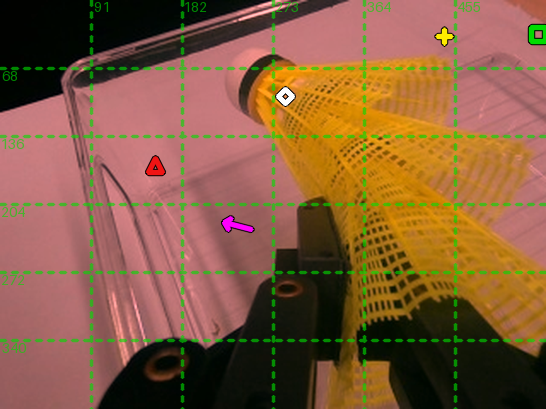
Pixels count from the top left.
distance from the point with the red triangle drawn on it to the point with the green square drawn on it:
0.282 meters.
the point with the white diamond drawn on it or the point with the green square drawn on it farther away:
The point with the green square drawn on it.
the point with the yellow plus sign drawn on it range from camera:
0.263 meters.
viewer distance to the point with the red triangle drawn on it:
0.213 meters.
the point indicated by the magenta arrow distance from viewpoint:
0.188 meters.
